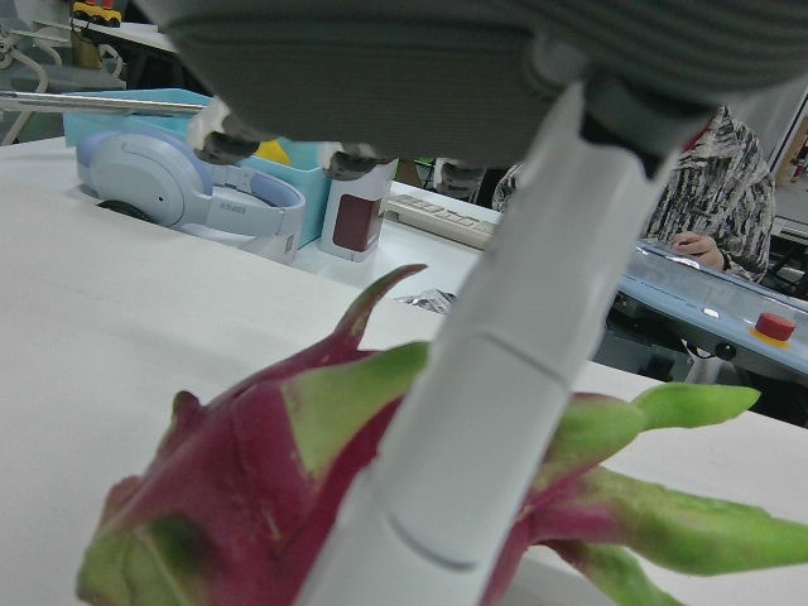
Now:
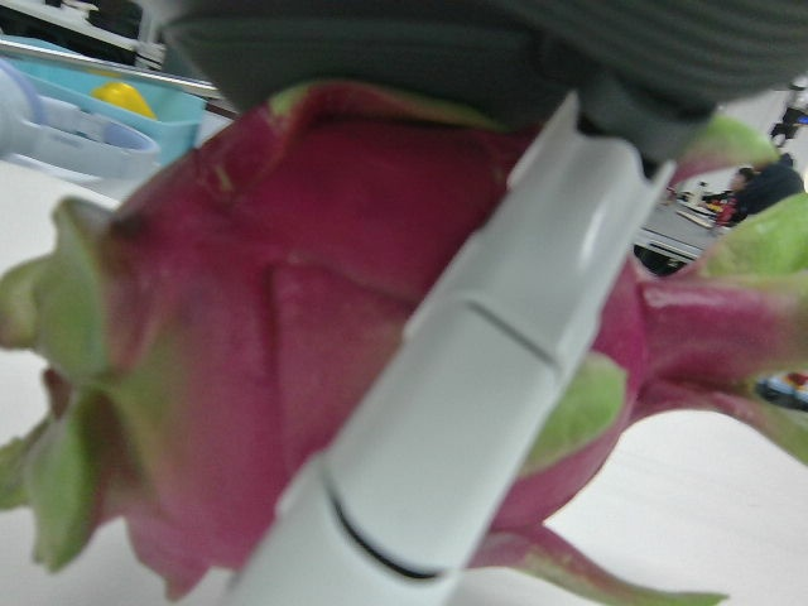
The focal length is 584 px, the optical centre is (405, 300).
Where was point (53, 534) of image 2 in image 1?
out of view
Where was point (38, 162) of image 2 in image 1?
[208, 228]
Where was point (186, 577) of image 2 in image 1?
out of view
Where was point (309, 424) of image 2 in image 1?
out of view
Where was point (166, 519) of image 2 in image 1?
out of view
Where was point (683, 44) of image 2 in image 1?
on the gripper
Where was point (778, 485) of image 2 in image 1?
out of view
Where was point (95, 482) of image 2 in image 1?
out of view
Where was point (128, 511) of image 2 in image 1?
out of view
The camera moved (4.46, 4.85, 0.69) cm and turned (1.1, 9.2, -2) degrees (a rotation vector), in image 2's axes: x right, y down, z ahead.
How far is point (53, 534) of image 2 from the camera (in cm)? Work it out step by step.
In image 1: out of view, so can't triangulate
Depth by eye ≈ 9.1 cm
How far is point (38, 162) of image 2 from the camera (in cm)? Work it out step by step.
In image 1: (208, 228)
Lens distortion: small
With the camera's turn undone = (208, 228) rotated by (-1.1, -9.2, 2) degrees = (100, 226)
Parallax in y = 226 - 162 = 64 px
Pixels from centre = 226 - 300 = -74 px
Depth = (focal length × move down - pixels from centre × move ahead) / parallax = (584 × 4.85 - (-74) × 0.69) / 64 = (2832.4 - (-51.06)) / 64 = 2883.46 / 64 = 45.1 cm
